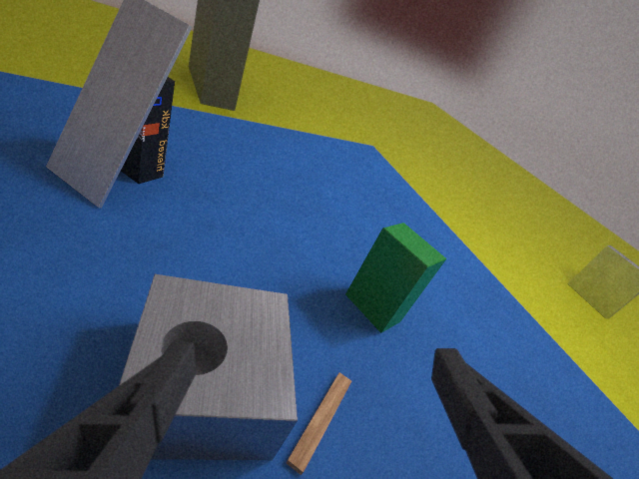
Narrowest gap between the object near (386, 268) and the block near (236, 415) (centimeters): 10 cm
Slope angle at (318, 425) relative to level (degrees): 0°
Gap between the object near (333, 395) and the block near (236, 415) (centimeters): 1 cm
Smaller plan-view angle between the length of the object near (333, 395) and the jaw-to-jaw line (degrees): 62°
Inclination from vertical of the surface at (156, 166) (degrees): 0°
